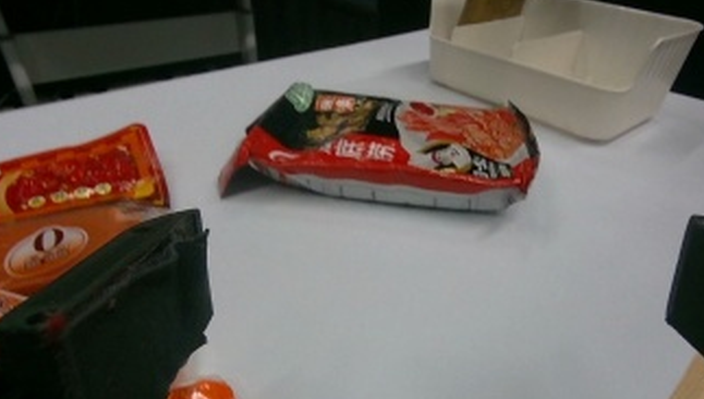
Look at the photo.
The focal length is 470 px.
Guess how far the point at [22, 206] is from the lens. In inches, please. 11.6
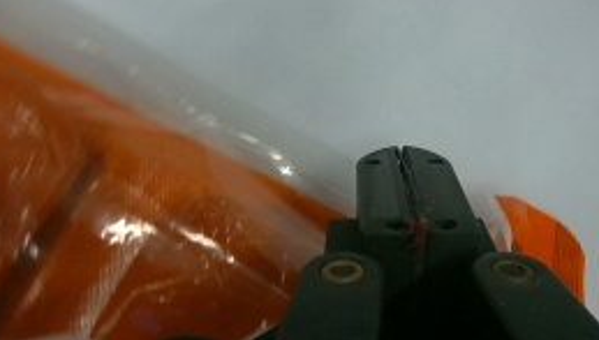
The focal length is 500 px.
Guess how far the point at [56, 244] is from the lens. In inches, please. 3.7
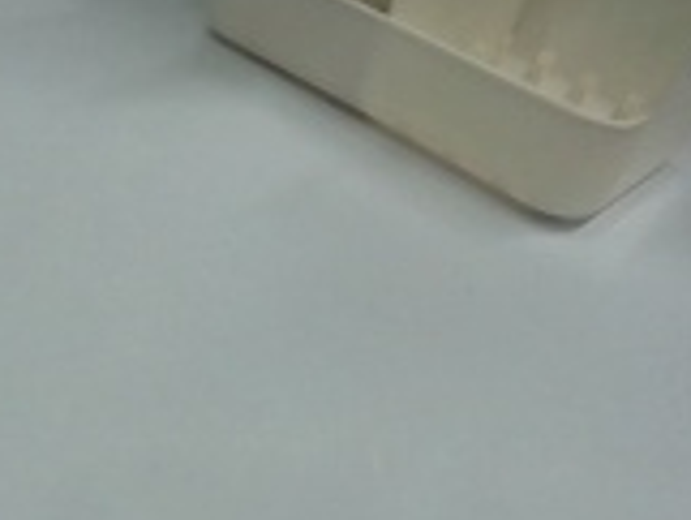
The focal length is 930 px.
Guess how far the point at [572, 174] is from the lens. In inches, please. 14.6
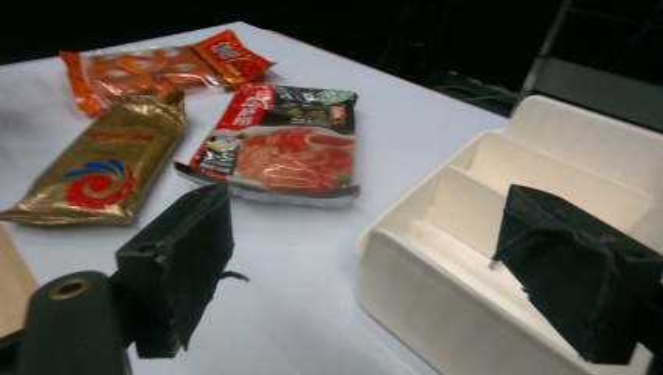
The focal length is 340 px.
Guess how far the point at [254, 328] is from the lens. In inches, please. 8.4
